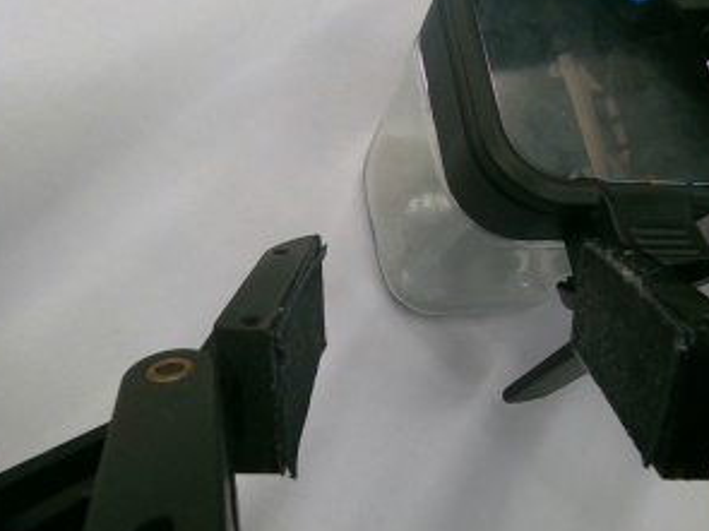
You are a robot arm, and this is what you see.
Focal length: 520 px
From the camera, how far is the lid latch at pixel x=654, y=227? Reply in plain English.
The z-distance from the camera to the lid latch at pixel x=654, y=227 is 3.9 inches.

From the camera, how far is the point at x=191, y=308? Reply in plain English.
The z-distance from the camera to the point at x=191, y=308 is 6.6 inches.

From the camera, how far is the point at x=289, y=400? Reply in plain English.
The z-distance from the camera to the point at x=289, y=400 is 3.1 inches.

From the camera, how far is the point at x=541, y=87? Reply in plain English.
The z-distance from the camera to the point at x=541, y=87 is 4.8 inches.

